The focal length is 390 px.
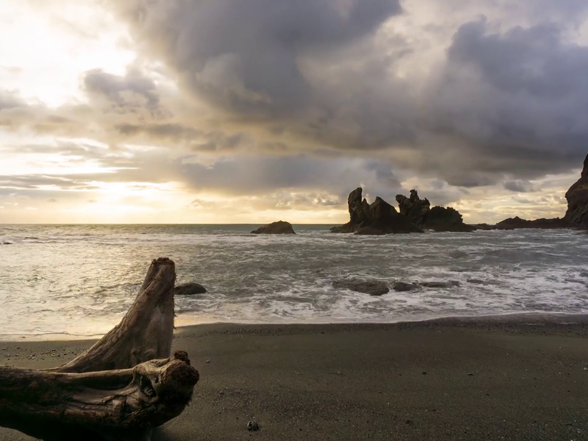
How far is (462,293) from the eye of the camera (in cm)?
1188

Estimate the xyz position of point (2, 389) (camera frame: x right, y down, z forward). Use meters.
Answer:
(-2.11, 1.23, 2.82)

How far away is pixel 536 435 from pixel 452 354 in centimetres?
245

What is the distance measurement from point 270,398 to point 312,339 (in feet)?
8.77

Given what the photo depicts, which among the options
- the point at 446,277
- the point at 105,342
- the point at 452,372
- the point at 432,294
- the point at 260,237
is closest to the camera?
the point at 105,342

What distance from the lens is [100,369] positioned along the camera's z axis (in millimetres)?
3431

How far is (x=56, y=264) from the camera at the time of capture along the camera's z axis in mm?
19639

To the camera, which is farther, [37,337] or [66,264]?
[66,264]

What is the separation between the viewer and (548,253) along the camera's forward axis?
81.9ft

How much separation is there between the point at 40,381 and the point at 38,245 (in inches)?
1478

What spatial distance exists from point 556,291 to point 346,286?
256 inches

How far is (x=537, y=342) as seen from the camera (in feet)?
22.6

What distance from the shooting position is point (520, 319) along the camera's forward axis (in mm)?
8733

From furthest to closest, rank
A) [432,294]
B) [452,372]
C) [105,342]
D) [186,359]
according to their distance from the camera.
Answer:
[432,294] → [452,372] → [105,342] → [186,359]

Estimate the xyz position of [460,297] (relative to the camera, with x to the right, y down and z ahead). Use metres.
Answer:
(4.82, 2.23, 11.34)

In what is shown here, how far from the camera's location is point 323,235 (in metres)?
61.6

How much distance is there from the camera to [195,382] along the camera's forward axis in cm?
240

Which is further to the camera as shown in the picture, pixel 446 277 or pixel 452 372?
pixel 446 277

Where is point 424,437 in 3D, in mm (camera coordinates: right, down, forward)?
(1225, 2037, 3674)

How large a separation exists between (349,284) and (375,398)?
8714mm

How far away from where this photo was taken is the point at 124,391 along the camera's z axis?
2.72 meters

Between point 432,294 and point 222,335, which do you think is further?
point 432,294

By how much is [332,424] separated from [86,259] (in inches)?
897
